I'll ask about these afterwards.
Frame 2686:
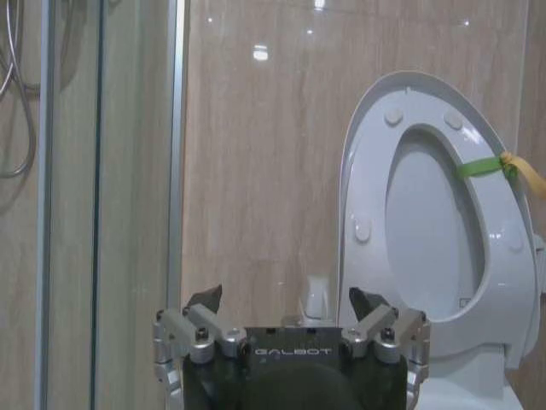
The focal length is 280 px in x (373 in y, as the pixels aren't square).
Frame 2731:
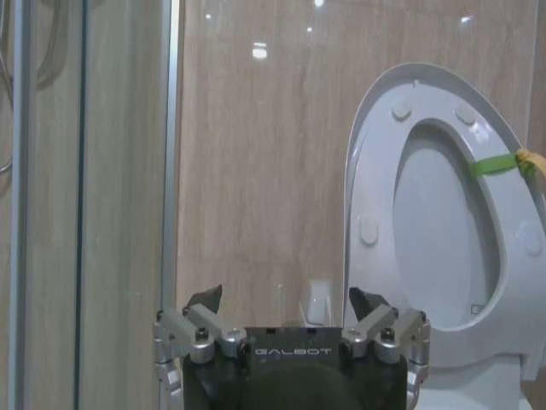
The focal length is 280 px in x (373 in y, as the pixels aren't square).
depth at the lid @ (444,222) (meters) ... 0.562
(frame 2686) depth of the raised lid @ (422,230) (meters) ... 0.595
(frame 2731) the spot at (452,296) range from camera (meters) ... 0.547
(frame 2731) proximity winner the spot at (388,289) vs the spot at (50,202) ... spot at (388,289)
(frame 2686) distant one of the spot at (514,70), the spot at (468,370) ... spot at (514,70)
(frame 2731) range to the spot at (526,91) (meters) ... 0.843
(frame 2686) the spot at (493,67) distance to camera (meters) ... 0.878
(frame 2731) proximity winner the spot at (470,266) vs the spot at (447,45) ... spot at (470,266)
